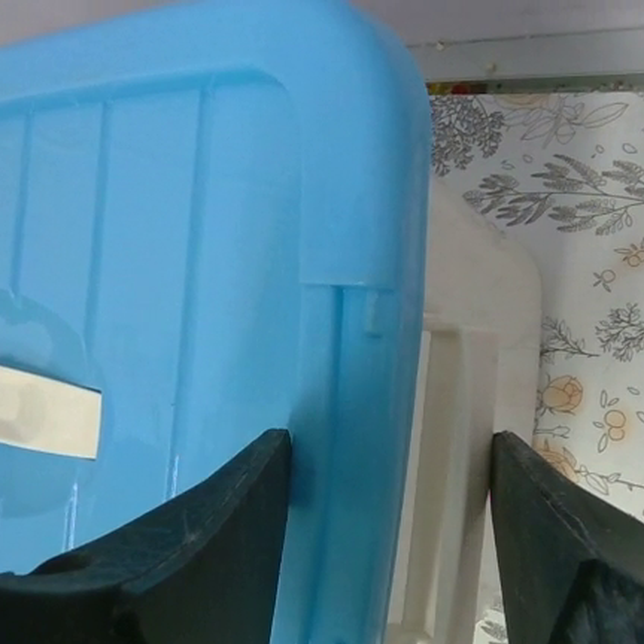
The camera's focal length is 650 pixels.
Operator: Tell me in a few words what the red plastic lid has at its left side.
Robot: The lid is blue; a whitish handle piece.
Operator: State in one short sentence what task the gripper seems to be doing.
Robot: It seems to be putting the lid on a plastic container or taking it off.
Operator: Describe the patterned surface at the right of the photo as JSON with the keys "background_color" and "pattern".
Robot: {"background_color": "white", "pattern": "flowers and leafy sprigs"}
Operator: What's the depth of the blue lid near 128,285 in this frame in m?
Robot: about 0.183 meters
